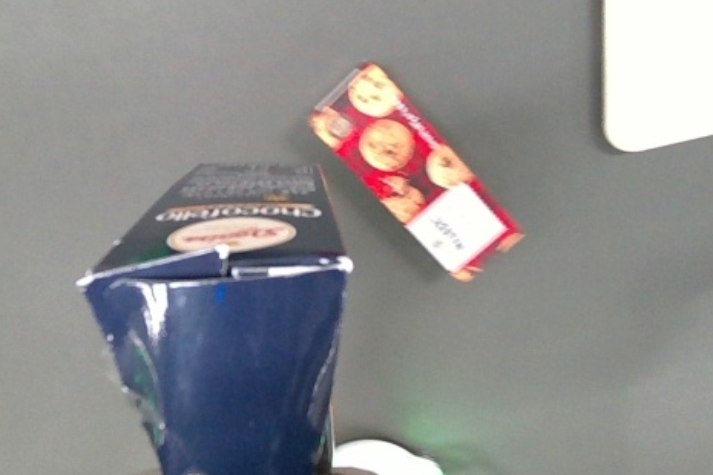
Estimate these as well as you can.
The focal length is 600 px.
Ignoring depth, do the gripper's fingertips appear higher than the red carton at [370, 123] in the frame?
No.
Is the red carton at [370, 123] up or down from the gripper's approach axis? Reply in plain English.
In the end effector's frame, the vertical direction toward the red carton at [370, 123] is up.
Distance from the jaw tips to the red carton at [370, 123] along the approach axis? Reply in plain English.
Along the gripper's pointing direction, the red carton at [370, 123] lies ahead of the fingertips by 33.3cm.
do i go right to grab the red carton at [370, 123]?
Yes.
